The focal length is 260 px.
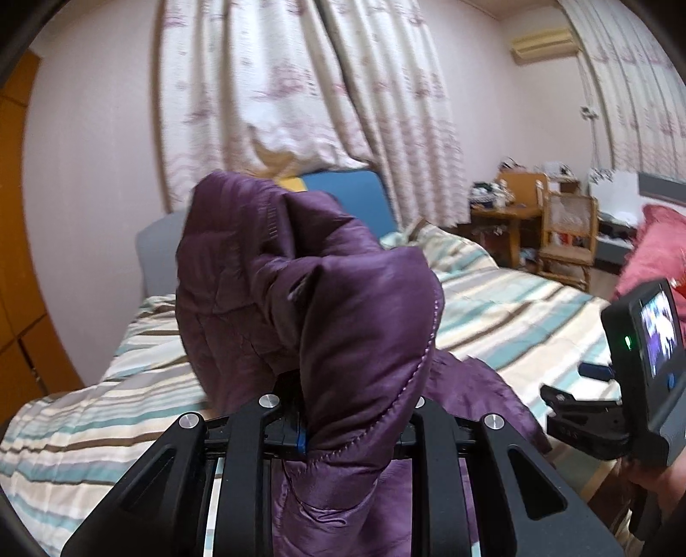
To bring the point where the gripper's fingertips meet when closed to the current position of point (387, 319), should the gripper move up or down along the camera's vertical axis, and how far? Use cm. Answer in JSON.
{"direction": "up", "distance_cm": 2.7}

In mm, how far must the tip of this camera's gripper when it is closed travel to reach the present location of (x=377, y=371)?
68

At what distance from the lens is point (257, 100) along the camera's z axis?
3.010 ft

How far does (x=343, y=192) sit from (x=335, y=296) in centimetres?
114.3

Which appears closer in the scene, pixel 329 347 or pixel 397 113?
pixel 329 347

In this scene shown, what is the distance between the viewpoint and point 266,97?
3.047 ft

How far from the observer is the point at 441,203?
4.652ft

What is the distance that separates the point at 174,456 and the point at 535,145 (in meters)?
3.12

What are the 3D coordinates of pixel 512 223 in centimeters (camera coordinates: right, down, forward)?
(100.2, -37.6, 130.2)

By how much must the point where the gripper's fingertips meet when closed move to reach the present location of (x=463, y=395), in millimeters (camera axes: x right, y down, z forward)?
(116, 71, 92)

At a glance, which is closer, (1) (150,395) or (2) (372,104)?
(1) (150,395)

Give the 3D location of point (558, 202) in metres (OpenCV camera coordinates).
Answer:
(1.419, -0.553, 1.256)

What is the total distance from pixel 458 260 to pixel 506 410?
74.3 centimetres

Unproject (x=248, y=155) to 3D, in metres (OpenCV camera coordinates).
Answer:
(-0.415, -0.575, 1.010)

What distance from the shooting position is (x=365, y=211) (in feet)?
3.83

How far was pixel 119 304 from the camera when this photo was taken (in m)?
1.04

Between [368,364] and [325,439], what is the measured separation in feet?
0.08

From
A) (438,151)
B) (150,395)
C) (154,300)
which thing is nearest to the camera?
(150,395)

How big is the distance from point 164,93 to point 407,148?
128.2cm

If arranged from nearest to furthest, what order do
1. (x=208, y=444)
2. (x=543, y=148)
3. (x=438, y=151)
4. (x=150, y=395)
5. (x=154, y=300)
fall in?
1. (x=208, y=444)
2. (x=150, y=395)
3. (x=154, y=300)
4. (x=438, y=151)
5. (x=543, y=148)

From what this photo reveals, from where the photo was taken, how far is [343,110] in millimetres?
1094

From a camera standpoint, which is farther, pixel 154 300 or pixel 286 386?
pixel 154 300

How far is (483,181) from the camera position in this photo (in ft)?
5.79

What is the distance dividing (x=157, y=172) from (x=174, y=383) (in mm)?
1114

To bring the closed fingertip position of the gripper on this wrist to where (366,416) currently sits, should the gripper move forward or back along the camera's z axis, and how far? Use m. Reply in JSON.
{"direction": "back", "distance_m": 0.068}

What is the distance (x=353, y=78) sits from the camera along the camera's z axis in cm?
103.1

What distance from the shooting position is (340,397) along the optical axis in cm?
6.5
